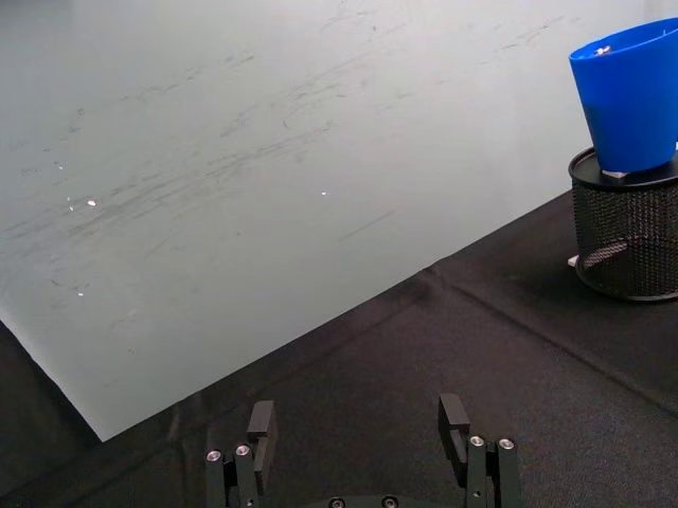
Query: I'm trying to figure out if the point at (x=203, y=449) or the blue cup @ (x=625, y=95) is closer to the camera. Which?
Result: the blue cup @ (x=625, y=95)
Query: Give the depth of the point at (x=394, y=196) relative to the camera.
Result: 75.5 cm
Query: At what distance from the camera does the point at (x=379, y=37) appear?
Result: 66.7 cm
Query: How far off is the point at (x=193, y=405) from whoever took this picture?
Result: 40.0 cm
